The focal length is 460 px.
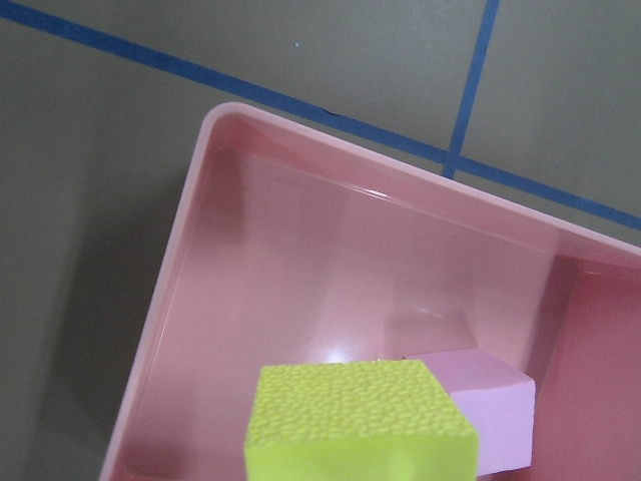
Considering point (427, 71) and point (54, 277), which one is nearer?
point (54, 277)

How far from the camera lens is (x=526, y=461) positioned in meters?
0.306

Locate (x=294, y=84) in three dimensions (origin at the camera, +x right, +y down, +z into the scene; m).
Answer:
(-0.017, -0.103, 0.304)

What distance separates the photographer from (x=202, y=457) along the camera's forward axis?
1.033 feet

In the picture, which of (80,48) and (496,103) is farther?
(496,103)

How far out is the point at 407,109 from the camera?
328 mm

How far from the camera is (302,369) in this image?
164mm

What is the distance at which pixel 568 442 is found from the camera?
35.5 centimetres

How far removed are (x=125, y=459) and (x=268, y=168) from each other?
0.690 ft

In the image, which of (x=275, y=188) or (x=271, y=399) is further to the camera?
(x=275, y=188)

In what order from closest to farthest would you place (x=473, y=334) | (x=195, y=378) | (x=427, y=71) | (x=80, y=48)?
(x=80, y=48) < (x=195, y=378) < (x=427, y=71) < (x=473, y=334)

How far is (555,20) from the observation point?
13.80 inches

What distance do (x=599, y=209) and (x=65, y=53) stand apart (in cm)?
40.4

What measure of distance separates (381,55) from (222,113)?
0.545 ft

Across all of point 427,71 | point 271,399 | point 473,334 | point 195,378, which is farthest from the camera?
point 473,334

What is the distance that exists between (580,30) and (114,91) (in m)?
0.341

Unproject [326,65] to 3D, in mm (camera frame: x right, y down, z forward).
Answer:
(4, -117, 308)

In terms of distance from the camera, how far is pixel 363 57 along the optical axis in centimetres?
31.4

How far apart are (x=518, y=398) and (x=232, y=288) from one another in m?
0.199

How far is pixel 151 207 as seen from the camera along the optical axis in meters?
0.287

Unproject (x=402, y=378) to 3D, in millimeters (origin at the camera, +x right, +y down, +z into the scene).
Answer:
(26, 44, 150)

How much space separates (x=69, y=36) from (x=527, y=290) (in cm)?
36.2

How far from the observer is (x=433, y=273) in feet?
1.132
